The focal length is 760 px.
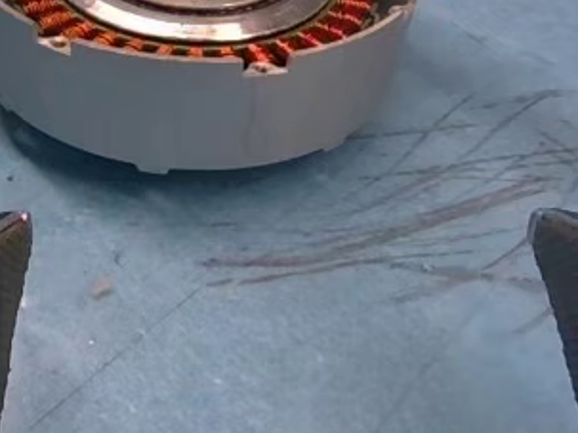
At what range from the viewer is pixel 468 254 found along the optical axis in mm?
150

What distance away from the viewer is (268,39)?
146mm

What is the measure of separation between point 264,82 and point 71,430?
2.55 inches

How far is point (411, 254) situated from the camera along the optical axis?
0.148 meters

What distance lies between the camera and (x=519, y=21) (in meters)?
0.211

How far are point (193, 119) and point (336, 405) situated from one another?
5.3 centimetres

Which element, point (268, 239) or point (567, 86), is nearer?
point (268, 239)

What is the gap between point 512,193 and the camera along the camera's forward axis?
163 millimetres

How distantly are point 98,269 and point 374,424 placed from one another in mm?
55

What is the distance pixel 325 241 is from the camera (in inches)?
5.82

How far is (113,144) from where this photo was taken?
13.7cm

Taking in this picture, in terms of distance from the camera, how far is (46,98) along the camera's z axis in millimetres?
135

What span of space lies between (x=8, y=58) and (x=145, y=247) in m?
0.044

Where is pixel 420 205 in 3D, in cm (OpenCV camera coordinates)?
(2.6, -0.2, 15.8)

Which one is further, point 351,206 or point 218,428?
point 351,206

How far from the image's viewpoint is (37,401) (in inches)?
4.68

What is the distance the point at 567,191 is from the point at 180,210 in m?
0.081

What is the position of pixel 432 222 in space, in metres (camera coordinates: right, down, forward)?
(0.028, 0.001, 0.155)

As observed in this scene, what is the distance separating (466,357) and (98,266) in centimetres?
6.7

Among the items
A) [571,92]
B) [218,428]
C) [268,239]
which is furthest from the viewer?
[571,92]

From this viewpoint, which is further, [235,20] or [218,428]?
[235,20]

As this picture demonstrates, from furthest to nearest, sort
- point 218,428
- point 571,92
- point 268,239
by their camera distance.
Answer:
point 571,92 → point 268,239 → point 218,428

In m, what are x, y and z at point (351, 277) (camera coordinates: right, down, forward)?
(0.011, 0.011, 0.143)
